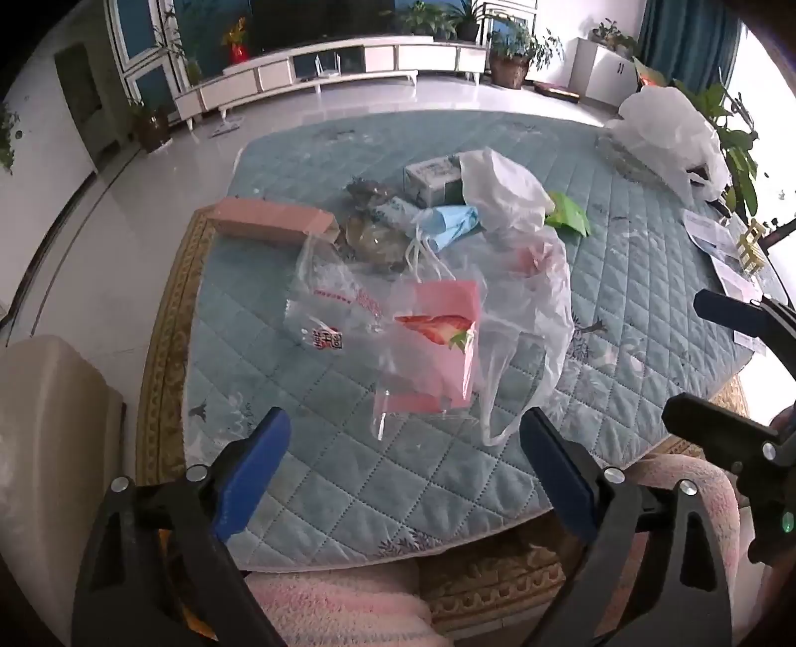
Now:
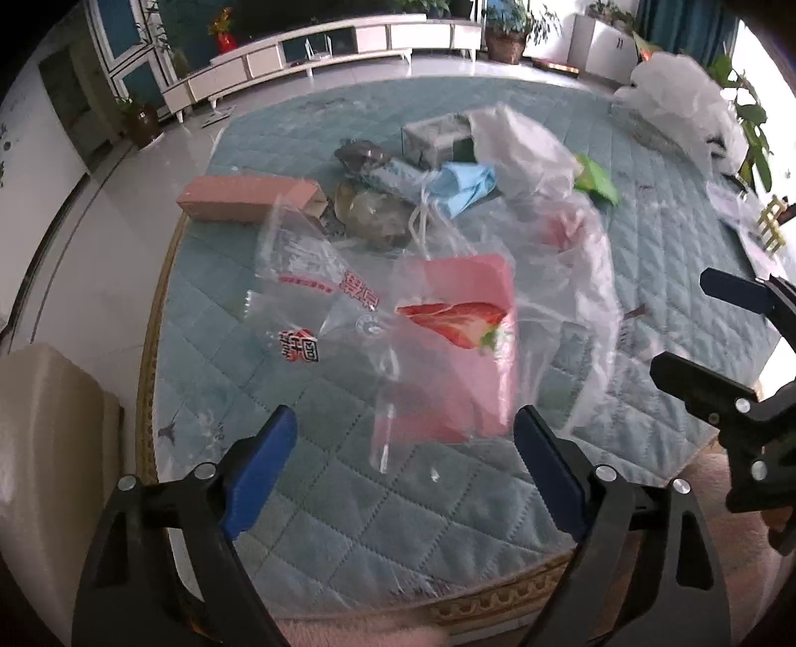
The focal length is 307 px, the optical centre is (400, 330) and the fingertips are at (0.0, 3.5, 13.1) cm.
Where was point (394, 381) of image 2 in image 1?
[390, 372]
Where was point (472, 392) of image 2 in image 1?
[445, 378]
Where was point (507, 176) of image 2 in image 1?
[488, 214]
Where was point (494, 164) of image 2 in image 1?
[477, 204]
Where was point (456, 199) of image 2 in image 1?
[443, 235]
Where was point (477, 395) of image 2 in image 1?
[449, 381]
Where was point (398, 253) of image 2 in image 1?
[397, 276]
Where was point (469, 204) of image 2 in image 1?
[454, 239]
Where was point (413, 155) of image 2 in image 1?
[412, 192]
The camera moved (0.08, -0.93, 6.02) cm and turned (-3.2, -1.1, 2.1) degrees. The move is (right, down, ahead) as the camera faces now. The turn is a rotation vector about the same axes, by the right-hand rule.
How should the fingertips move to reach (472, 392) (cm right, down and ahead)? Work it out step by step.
Same point in image 1: (445, 378)
Lens distortion: small
Without the rotation = (445, 378) rotated by (3.2, 1.1, -2.1) degrees = (452, 359)
Shift in y = 359 − 392 = -33 px
Pixels from centre = 359 − 330 = 29 px
Depth = (focal length × move down − pixels from centre × move ahead) ÷ shift = (307 × (-0.93) − 29 × 6.02) ÷ (-33) = (-285.51 − 174.58) ÷ (-33) = -460.09 ÷ (-33) = 13.9 cm
Right of the camera = (x − centre x) × depth ÷ focal length = (472 − 400) × 13.9 ÷ 307 = 3.3 cm
Down from the camera = (y − centre y) × depth ÷ focal length = (392 − 330) × 13.9 ÷ 307 = 2.8 cm
From the fingertips = (right, down, depth) − fingertips = (3.3, 2.8, 13.9) − (0.0, 3.5, 13.1) = (3.3, -0.7, 0.8) cm
Between the fingers? maybe
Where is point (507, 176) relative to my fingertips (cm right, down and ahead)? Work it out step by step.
Same point in image 1: (488, 214)
Lens distortion: too large to triangulate
Depth by eye ≈ 24.3 cm
Right of the camera ≈ 9.9 cm
Down from the camera ≈ -14.1 cm
From the fingertips = (right, down, depth) − fingertips = (9.9, -14.1, 24.3) − (0.0, 3.5, 13.1) = (9.9, -17.6, 11.2) cm
Between the fingers? no
